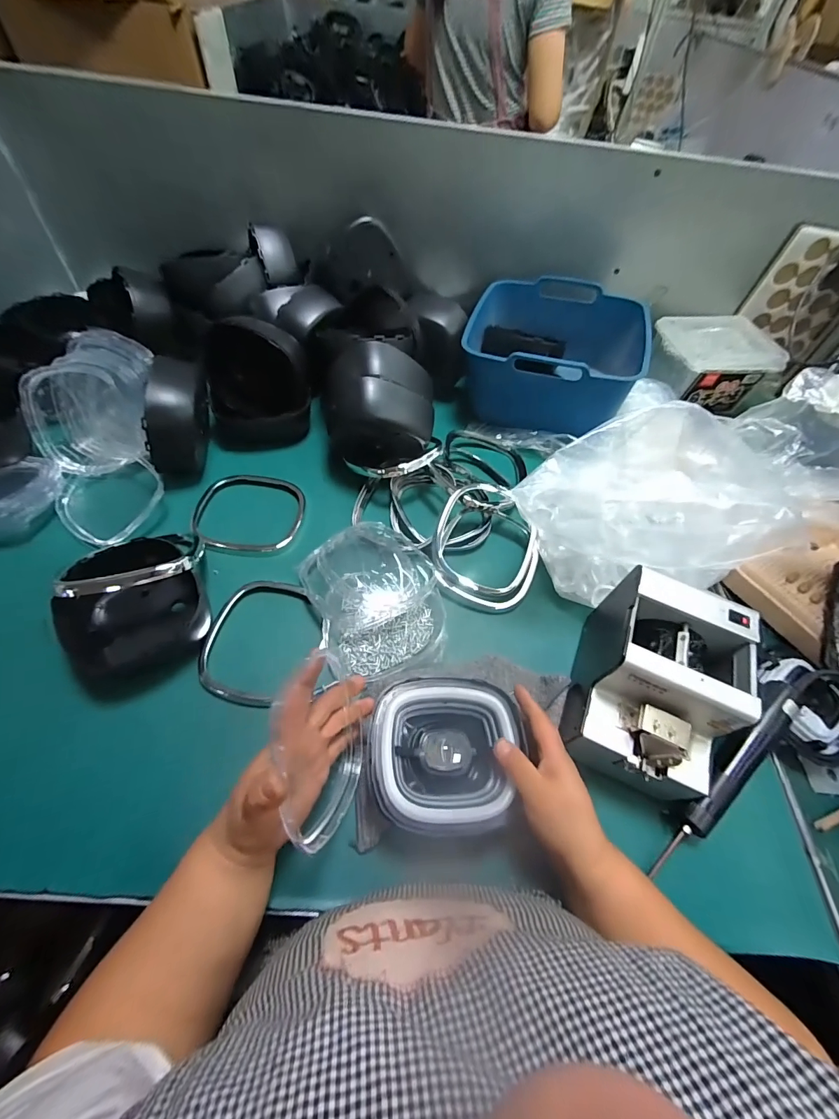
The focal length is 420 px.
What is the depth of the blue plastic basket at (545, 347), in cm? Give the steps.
Endpoints: (462, 351), (651, 351)
Actual size ≈ 33.8 cm
Size in pixels = 651 - 462 = 189 px
Depth = focal length · actual size / size in pixels = 420 · 33.8 / 189 = 75.1 cm
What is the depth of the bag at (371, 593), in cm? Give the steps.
Endpoints: (349, 526), (398, 673)
Actual size ≈ 19.5 cm
Size in pixels = √((398 - 349)² + (673 - 526)²) = 155 px
Depth = focal length · actual size / size in pixels = 420 · 19.5 / 155 = 52.8 cm
